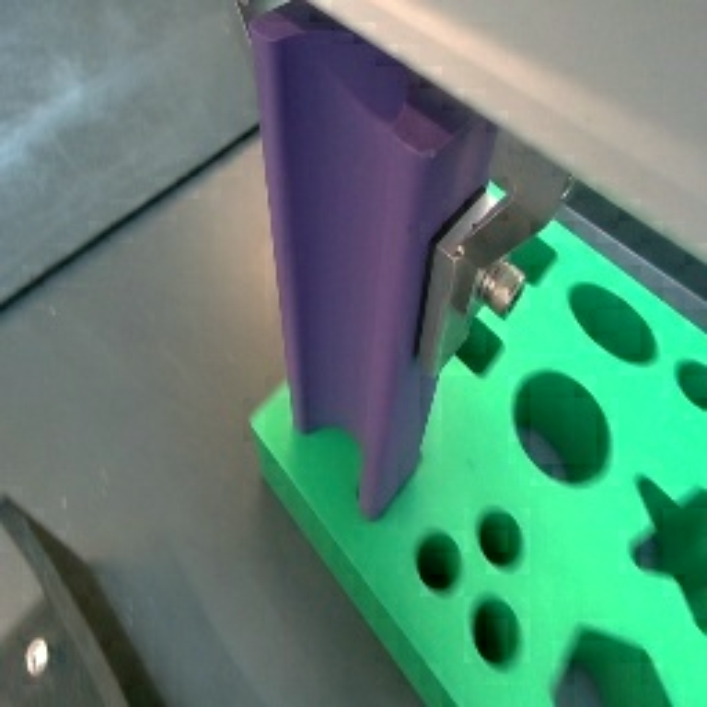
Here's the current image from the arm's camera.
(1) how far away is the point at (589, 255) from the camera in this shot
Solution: Estimated at 28.9 cm.
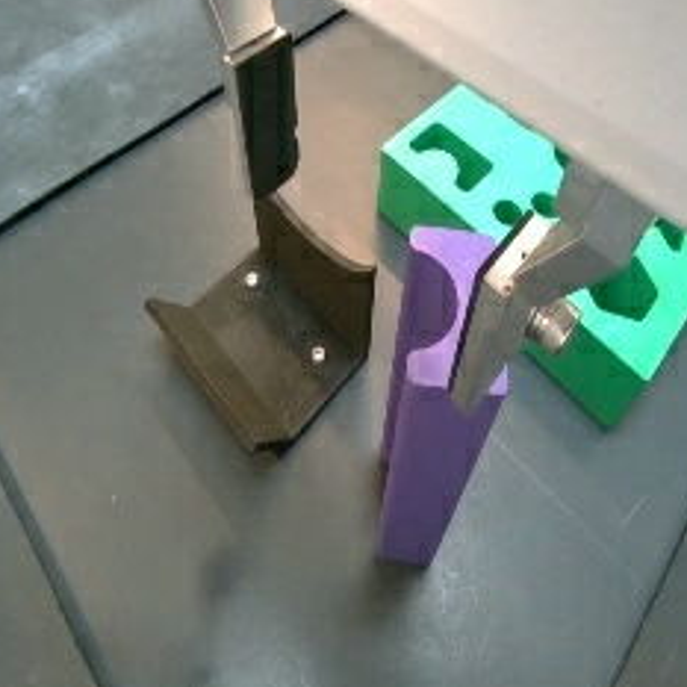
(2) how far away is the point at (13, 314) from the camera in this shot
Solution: Estimated at 35.4 cm.
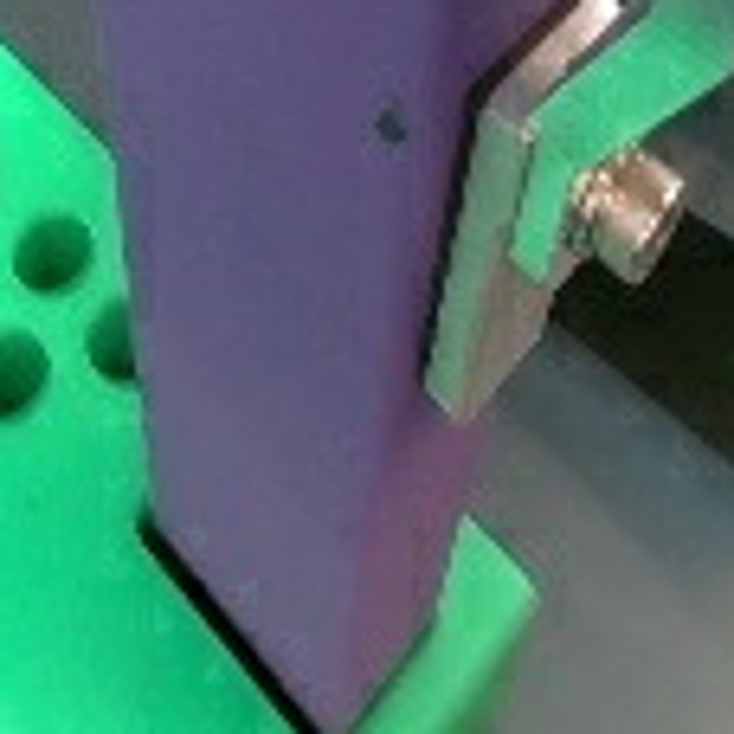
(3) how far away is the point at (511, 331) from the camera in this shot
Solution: Estimated at 13.5 cm.
